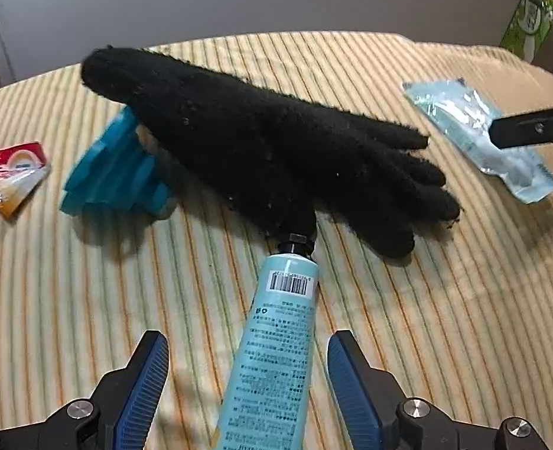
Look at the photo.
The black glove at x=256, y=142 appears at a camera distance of 6 inches.
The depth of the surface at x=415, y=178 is 7 inches.
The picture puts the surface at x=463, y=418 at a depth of 5 inches.
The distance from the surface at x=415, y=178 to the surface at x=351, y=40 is 7 inches.
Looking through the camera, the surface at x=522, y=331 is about 6 inches away.
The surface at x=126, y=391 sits 3 inches from the camera.
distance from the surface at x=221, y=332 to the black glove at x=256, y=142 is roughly 3 inches
